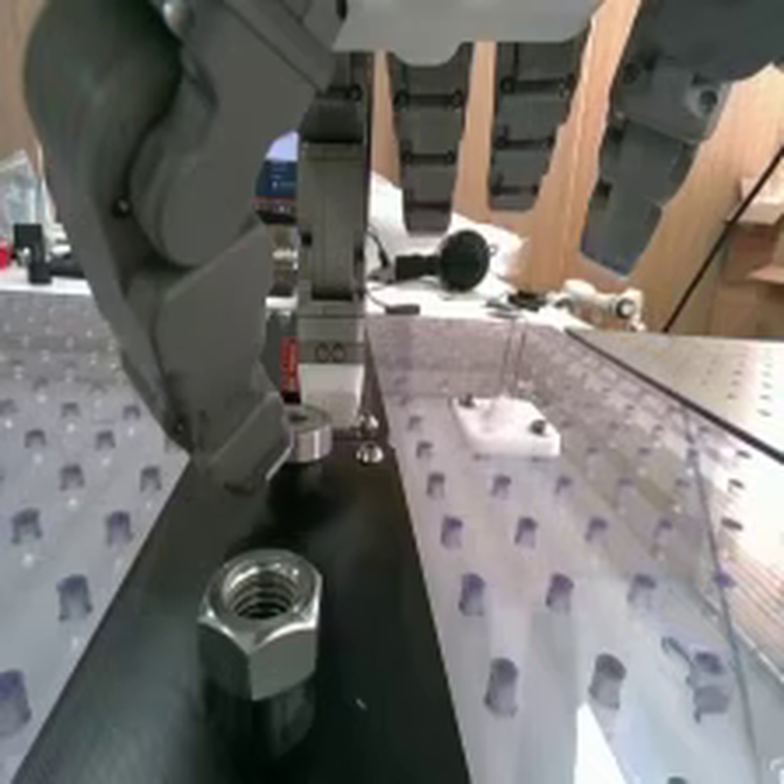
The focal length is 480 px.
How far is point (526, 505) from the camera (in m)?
0.161
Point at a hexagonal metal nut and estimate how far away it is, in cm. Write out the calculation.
Position in the image: (257, 652)
Endpoints: (197, 624), (316, 624)
Apparent size = 316 - 197 = 119 px
True size ≈ 1.8 cm
Depth = focal length · true size / apparent size = 480 · 1.8 / 119 = 7.3 cm
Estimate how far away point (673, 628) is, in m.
0.117
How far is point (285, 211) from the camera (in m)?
0.968
